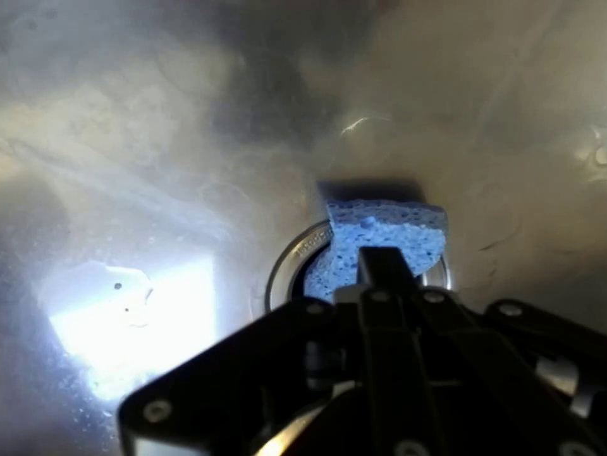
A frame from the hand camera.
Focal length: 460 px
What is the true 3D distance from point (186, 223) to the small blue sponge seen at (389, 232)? It comes to 11.4cm.
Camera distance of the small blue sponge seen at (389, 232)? 25.3cm or so.
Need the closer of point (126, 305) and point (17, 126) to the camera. point (17, 126)
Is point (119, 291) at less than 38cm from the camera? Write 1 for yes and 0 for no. 1
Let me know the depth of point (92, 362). Somewhere near 28.7cm.
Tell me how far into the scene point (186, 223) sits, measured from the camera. It's 26.1cm away.
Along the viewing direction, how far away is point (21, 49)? Maybe 21.8cm.
